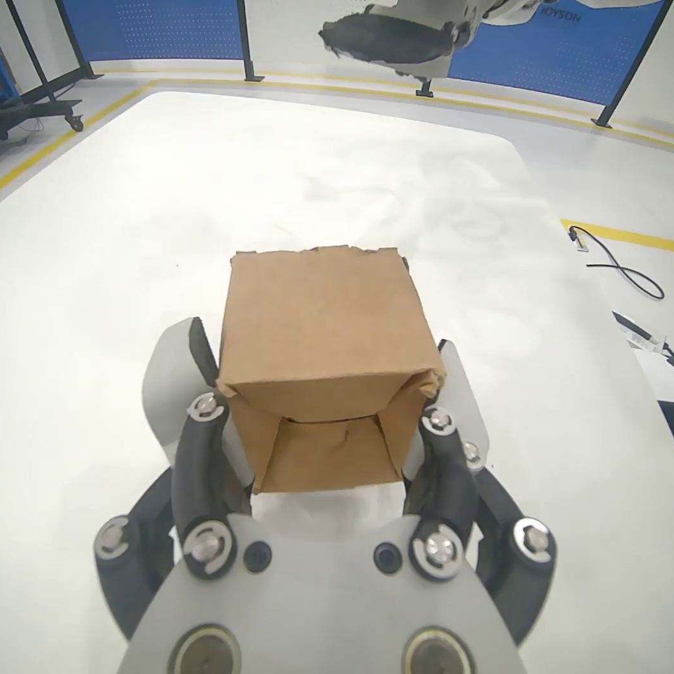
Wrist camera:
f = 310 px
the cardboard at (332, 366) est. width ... 71 millimeters
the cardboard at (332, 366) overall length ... 104 millimeters
